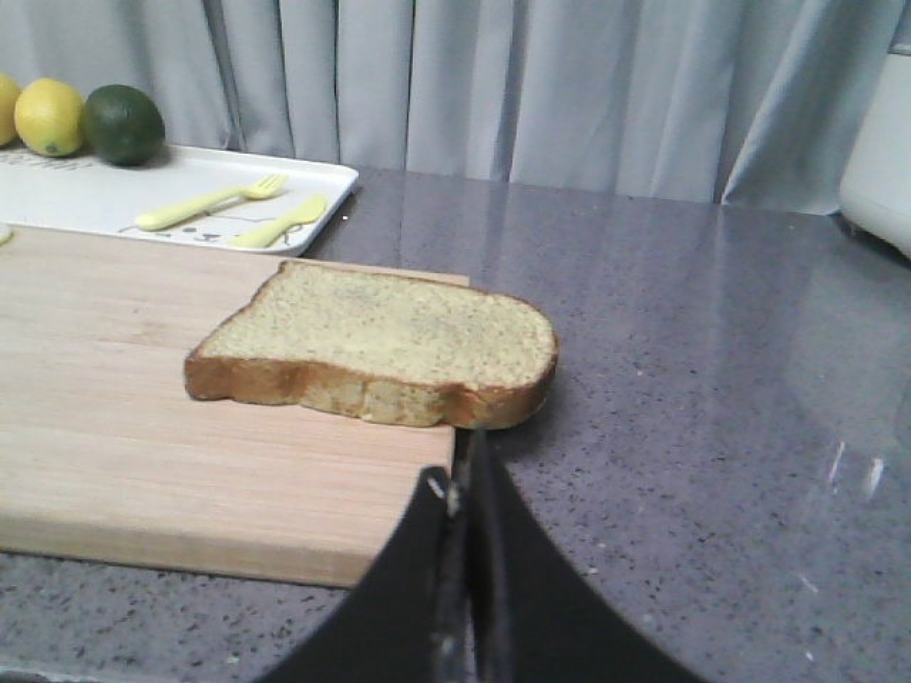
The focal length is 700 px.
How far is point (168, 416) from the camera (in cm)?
26.0
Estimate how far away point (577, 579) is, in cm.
7.9
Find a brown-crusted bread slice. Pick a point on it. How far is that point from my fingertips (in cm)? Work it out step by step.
Where the fingertips would meet: pixel (469, 517), depth: about 11.7 cm
Brown-crusted bread slice: pixel (375, 347), depth: about 28.7 cm
Forward = object depth - fingertip depth = 28.7 - 11.7 = 17.0 cm
Right of the fingertips: about -3.4 cm
Down from the fingertips: about -2.3 cm
Distance = sqrt(forward^2 + right^2 + down^2) = sqrt(17.0^2 + (-3.4)^2 + (-2.3)^2) = 17.5 cm
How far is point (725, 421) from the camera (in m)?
0.327
